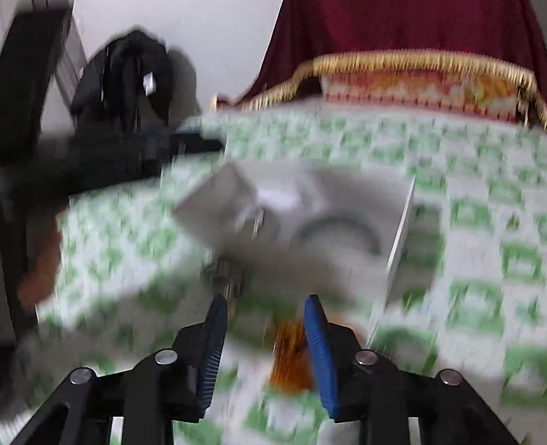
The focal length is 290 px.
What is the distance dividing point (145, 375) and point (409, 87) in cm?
55.9

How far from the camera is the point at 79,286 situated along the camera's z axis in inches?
9.73

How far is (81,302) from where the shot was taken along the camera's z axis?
0.23 metres

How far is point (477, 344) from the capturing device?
13.1cm

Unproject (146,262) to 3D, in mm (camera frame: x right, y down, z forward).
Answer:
(-123, 38, 257)

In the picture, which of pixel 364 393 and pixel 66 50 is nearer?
pixel 364 393

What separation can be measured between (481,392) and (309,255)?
140mm

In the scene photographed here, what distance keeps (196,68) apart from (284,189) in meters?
0.95

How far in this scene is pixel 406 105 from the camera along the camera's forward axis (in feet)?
1.55

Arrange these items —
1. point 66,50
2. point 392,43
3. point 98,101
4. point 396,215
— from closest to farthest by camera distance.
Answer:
point 396,215, point 392,43, point 98,101, point 66,50

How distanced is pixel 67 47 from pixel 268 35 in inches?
82.83

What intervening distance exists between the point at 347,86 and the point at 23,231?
22.55 inches

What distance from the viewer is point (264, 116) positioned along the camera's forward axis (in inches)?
21.05

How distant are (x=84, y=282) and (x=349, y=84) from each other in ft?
1.82

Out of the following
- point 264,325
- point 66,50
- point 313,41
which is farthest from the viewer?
point 66,50

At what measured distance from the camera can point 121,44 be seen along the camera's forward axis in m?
0.78

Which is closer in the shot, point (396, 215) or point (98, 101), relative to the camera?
point (396, 215)

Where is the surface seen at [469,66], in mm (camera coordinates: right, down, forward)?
(329, -264, 342)

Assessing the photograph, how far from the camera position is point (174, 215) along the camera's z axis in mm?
238

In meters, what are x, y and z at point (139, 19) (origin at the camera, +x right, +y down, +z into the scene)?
(-0.581, -0.906, 0.925)

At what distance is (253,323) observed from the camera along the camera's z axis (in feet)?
0.61

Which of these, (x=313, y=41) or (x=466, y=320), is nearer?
(x=466, y=320)

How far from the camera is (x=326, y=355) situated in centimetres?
8.2
